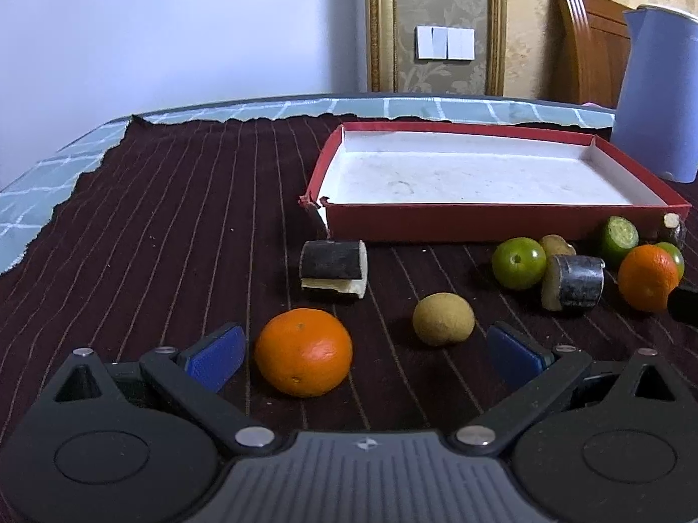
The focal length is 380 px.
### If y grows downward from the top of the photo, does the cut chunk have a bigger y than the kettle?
Yes.

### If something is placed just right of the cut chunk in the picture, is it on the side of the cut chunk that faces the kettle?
Yes.

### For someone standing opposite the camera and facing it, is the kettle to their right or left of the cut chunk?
Left.

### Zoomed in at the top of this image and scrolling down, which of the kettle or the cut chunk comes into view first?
The kettle.

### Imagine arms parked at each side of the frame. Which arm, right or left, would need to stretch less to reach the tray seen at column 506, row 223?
Right.

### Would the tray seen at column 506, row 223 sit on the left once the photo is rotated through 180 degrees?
Yes.

